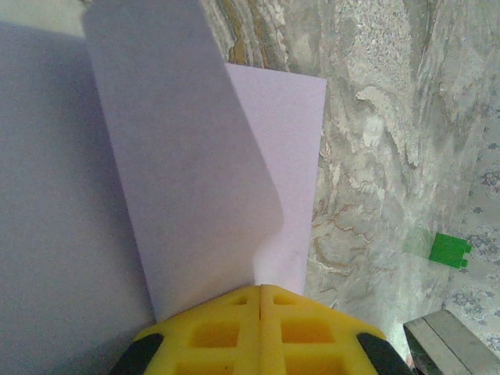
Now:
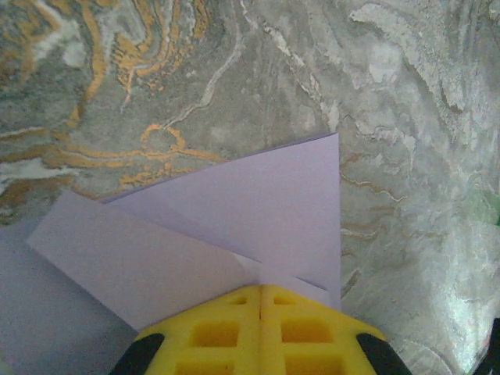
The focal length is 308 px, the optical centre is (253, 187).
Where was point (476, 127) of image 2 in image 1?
[424, 180]
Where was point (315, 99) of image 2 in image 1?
[326, 161]
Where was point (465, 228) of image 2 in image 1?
[408, 263]
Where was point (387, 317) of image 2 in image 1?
hidden
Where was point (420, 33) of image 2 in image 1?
[397, 108]
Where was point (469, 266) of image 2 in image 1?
[408, 294]
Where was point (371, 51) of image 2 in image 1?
[366, 122]
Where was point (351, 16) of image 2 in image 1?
[357, 95]
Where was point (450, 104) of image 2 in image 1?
[409, 162]
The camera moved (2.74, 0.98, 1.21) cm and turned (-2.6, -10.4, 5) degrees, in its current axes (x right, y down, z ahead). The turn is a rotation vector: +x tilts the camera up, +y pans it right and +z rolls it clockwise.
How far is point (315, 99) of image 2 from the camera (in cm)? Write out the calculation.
Same point in image 1: (326, 161)
Lens distortion: small
With the camera's turn undone = (326, 161) rotated by (2.6, 10.4, -5) degrees = (386, 136)
Parallax in x = 386 - 315 = 71 px
Pixels from centre = 386 - 253 = 133 px
Depth = (focal length · move right - pixels from centre · move ahead) / parallax = (308 · 2.74 - 133 · 1.21) / 71 = (843.92 - 160.93) / 71 = 682.99 / 71 = 9.6 cm
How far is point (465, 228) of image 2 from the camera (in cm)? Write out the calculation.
Same point in image 1: (408, 263)
Lens distortion: small
With the camera's turn undone = (408, 263) rotated by (2.6, 10.4, -5) degrees = (490, 239)
Parallax in x = 490 - 465 = 25 px
Pixels from centre = 490 - 253 = 237 px
Depth = (focal length · move right - pixels from centre · move ahead) / parallax = (308 · 2.74 - 237 · 1.21) / 25 = (843.92 - 286.77) / 25 = 557.15 / 25 = 22.3 cm
